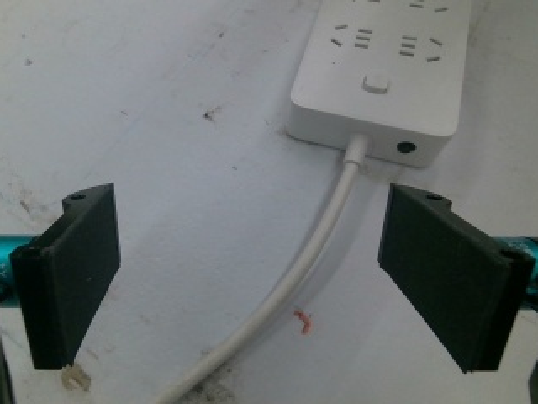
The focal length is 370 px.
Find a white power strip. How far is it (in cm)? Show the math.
Position in the image: (375, 88)
Edge pixels: (299, 67), (461, 85)
Size in the image = √((461 − 299)² + (85 − 67)²) = 163 px
Real size ≈ 8.6 cm
Distance from the camera = focal length × real size / size in the image = 370 × 8.6 / 163 = 19.5 cm
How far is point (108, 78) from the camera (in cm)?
26.4
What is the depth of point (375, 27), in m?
0.219
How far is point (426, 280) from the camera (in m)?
0.088
